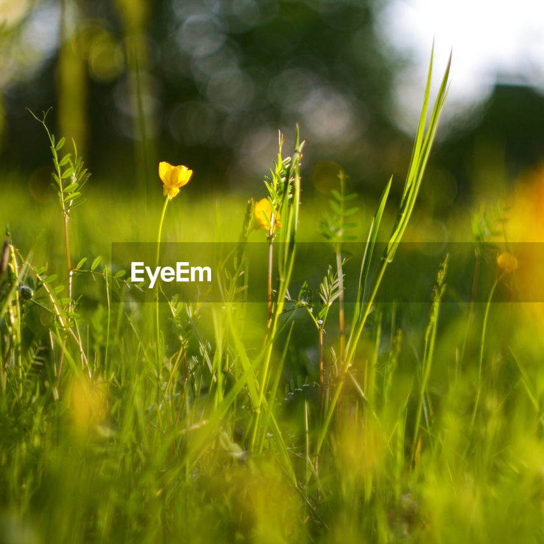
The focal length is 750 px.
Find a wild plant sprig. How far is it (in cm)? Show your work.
Pixel: (67, 189)
Edge pixels: (49, 111), (71, 310)
Size in the image = sqrt((71 - 49)^2 + (310 - 111)^2) = 200 px
Real size: about 12.9 cm
Distance from the camera = focal length * real size / size in the image = 750 * 12.9 / 200 = 48.4 cm
